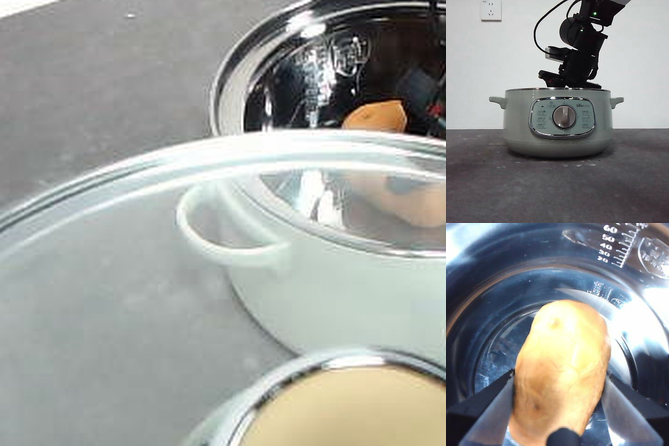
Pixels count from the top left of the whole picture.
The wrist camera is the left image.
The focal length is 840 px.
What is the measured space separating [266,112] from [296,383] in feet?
1.350

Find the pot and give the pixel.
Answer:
(312,272)

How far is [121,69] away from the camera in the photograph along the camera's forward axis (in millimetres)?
744

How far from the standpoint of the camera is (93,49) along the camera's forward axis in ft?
2.516

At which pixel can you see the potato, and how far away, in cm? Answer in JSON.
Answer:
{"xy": [380, 116], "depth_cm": 46.1}

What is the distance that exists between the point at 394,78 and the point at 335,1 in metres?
0.063

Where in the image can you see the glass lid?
(36, 339)

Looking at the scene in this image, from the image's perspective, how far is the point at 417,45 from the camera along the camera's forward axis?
55.1cm

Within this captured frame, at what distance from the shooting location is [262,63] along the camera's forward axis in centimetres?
51.3

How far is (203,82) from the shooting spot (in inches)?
28.40

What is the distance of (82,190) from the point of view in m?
0.211

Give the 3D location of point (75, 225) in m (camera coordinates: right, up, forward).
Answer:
(-0.035, -0.001, 0.211)

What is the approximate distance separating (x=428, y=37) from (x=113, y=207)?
38.9 cm

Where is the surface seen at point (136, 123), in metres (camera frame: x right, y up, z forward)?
(-0.066, 0.077, 0.693)

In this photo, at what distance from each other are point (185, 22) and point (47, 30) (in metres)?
0.118

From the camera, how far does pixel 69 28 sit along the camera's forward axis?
2.602 ft

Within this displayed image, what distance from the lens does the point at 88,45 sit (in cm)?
77.2
